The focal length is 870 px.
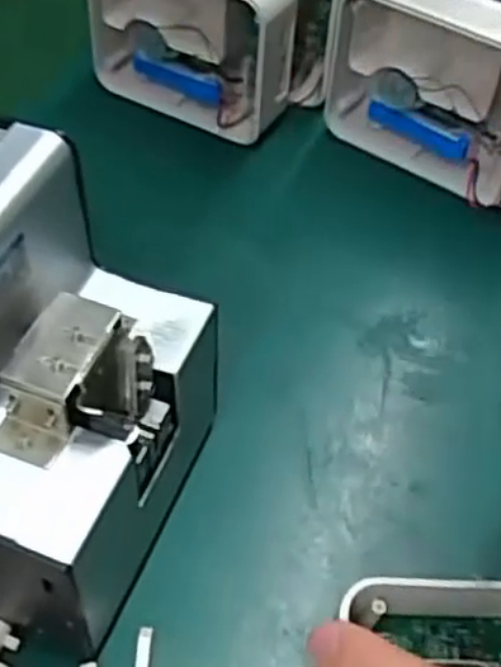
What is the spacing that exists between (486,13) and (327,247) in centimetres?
14.7

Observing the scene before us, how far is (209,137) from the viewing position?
0.55m

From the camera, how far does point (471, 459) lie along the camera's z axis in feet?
1.28

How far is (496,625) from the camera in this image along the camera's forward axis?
0.32 metres

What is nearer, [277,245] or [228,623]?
[228,623]

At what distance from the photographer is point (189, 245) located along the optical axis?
1.660 ft

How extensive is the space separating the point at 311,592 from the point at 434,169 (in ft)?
0.91

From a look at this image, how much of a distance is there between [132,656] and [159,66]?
374 mm

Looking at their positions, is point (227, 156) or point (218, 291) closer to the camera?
point (218, 291)

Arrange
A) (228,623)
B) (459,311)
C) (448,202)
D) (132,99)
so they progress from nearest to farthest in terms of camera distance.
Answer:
1. (228,623)
2. (459,311)
3. (448,202)
4. (132,99)

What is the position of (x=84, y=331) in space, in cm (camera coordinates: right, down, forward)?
(-5.9, -0.1, 30.4)

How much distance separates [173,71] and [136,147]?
54mm

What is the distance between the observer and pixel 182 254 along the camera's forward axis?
50.1cm

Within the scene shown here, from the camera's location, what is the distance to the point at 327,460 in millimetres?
395

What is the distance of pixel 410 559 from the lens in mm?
361

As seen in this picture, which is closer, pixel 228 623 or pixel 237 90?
pixel 228 623

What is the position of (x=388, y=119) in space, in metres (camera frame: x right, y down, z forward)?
(0.084, -0.130, 0.536)

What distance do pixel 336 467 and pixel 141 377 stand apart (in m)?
0.12

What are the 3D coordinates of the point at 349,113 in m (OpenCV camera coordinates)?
(0.061, -0.137, 0.547)

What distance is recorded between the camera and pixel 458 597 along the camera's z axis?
347mm

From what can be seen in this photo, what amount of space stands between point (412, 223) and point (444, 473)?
0.17 m

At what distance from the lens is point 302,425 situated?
41.1 centimetres

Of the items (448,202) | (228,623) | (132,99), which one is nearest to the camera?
(228,623)
